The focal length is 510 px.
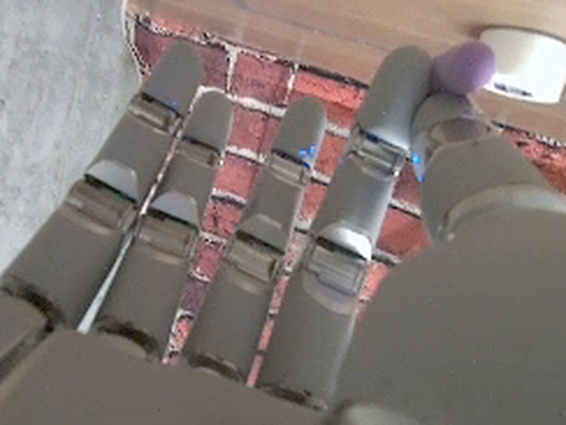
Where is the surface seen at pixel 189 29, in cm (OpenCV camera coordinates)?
(-14.2, -24.7, 77.1)

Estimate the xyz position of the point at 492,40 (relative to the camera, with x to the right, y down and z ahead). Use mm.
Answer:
(120, -91, 318)

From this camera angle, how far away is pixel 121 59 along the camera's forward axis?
0.733m

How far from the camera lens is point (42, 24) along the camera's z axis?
0.564 meters

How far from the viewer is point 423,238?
0.719 m

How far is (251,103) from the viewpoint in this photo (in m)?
0.800

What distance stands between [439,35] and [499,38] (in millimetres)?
64

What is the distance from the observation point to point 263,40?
65.9 cm

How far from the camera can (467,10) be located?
30.6 centimetres

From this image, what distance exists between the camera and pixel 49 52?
58.6 centimetres

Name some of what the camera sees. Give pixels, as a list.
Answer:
- foam earplug [467,59]

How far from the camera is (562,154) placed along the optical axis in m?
0.707
